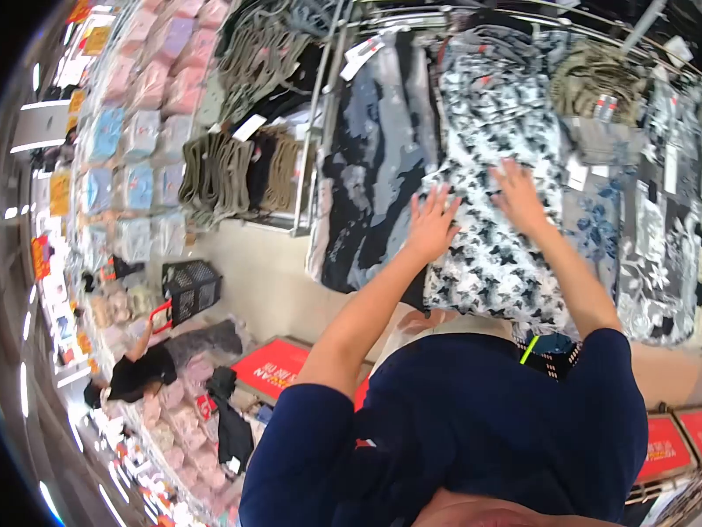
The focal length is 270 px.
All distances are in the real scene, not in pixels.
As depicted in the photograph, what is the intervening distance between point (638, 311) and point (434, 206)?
1.798 feet

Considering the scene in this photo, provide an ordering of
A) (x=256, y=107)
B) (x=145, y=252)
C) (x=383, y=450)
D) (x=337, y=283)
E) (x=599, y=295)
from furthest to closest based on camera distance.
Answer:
(x=145, y=252) → (x=256, y=107) → (x=337, y=283) → (x=599, y=295) → (x=383, y=450)

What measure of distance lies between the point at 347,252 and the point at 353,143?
273mm

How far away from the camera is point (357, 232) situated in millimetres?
695

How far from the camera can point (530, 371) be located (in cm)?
28.6

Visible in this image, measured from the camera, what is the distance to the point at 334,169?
64.4cm

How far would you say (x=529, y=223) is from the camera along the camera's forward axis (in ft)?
1.404

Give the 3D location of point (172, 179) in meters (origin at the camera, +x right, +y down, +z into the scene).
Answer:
(-1.463, -0.660, 1.756)

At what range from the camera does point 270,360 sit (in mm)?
1714

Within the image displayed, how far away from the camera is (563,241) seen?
36.4 centimetres

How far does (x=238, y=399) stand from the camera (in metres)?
1.202

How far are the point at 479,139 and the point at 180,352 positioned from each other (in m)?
2.066

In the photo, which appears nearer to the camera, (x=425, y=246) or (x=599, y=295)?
(x=599, y=295)

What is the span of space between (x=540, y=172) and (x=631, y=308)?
383mm

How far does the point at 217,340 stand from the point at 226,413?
0.919 m

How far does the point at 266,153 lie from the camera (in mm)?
690

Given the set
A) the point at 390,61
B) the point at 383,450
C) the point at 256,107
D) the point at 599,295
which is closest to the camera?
the point at 383,450

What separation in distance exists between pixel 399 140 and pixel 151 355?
2.386m

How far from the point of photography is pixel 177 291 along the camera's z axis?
6.476 ft

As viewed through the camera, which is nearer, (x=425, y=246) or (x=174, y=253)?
(x=425, y=246)

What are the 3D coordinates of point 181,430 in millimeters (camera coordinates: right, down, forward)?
(-2050, 1877, 2223)

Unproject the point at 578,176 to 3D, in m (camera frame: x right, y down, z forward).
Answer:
(0.503, -0.204, 0.426)
